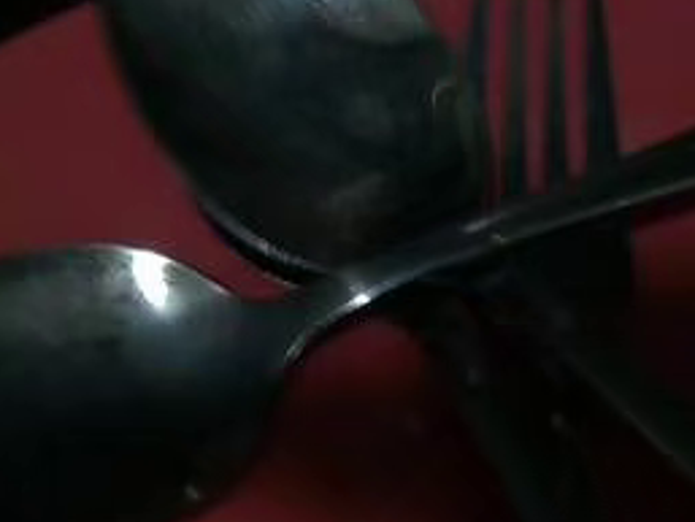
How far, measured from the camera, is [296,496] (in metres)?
0.105

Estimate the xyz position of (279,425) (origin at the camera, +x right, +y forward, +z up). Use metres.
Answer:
(-0.007, 0.109, -0.016)

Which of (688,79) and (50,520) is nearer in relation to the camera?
(50,520)

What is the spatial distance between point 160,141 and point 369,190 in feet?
0.086

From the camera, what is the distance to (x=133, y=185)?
0.131 m

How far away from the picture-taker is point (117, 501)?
101 mm

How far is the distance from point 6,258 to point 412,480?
1.96 inches

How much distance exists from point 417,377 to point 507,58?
40 mm

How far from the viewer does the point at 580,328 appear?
112 mm

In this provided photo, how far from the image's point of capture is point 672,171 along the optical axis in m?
0.118

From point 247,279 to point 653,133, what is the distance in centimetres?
4.7

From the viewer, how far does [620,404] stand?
0.106 metres

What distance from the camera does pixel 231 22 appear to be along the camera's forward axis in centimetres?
12.7

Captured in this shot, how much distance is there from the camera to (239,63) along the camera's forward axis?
12.6 cm

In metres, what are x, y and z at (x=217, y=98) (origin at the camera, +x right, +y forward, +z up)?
(-0.014, 0.125, 0.018)
